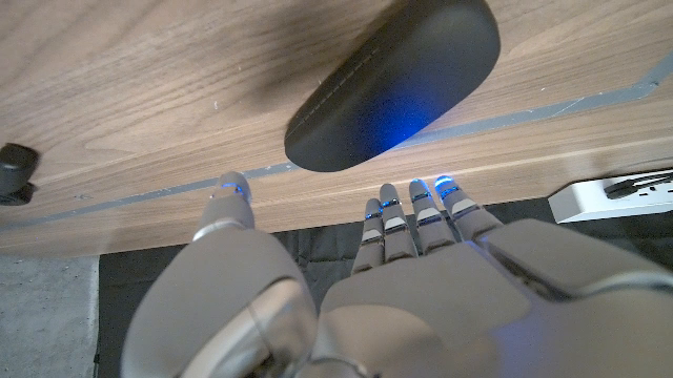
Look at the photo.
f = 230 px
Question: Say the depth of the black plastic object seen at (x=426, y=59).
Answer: 4.6 inches or so.

